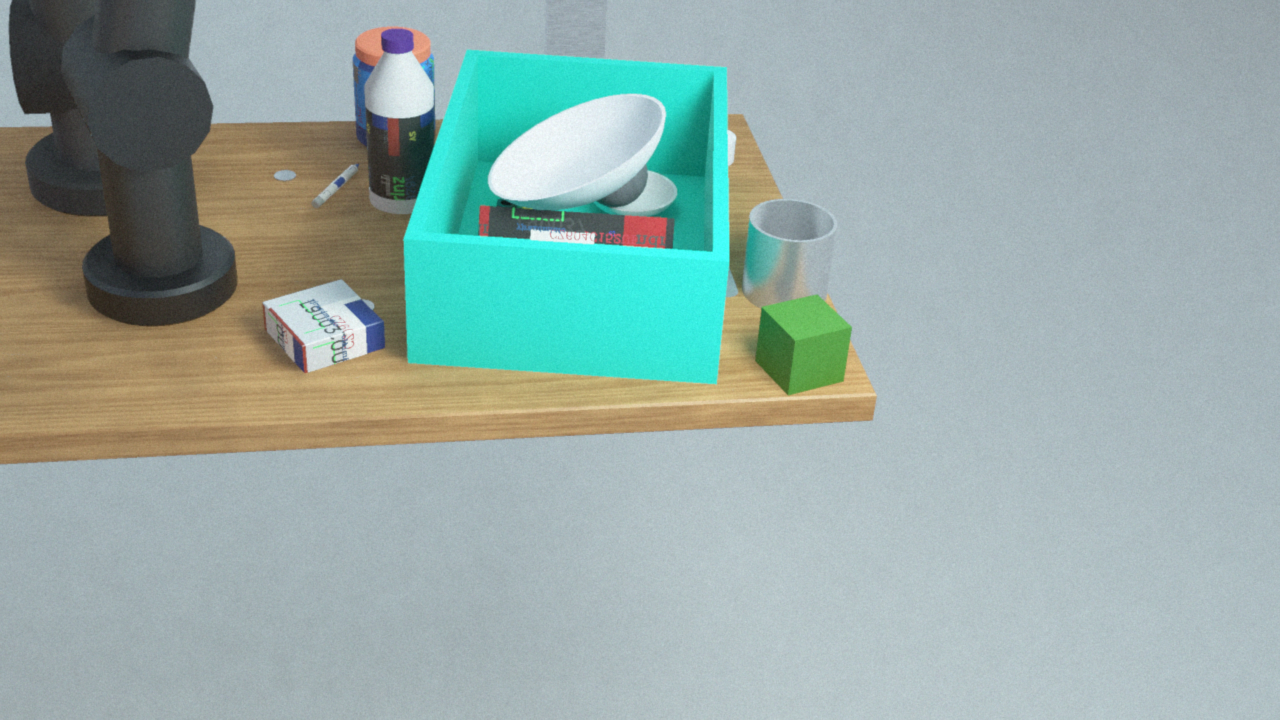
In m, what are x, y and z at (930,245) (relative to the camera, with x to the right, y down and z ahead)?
(0.619, -0.244, 3.349)

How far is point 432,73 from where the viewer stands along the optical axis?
5.283 ft

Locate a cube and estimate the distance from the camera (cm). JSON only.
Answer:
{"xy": [803, 344], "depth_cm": 128.8}

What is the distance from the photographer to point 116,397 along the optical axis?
1.259 metres

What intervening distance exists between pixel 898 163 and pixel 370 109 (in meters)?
2.354

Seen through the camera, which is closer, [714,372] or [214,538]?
[714,372]

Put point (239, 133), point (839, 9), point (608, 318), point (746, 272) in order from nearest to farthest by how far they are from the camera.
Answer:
point (608, 318)
point (746, 272)
point (239, 133)
point (839, 9)

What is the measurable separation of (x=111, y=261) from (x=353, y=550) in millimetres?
1155

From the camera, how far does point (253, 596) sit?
7.727 ft

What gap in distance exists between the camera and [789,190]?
3.520m

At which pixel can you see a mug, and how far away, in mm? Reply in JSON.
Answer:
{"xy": [787, 259], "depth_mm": 1385}

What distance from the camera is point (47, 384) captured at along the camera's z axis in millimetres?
1268

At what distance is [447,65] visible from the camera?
397.5 centimetres

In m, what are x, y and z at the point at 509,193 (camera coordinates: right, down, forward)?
(-0.115, -0.147, 1.392)

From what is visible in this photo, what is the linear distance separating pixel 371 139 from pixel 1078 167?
8.394ft

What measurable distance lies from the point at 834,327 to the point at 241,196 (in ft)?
2.020

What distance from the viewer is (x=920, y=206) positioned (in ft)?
11.455

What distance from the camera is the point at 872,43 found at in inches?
167.12

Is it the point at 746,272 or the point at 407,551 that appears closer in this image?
the point at 746,272
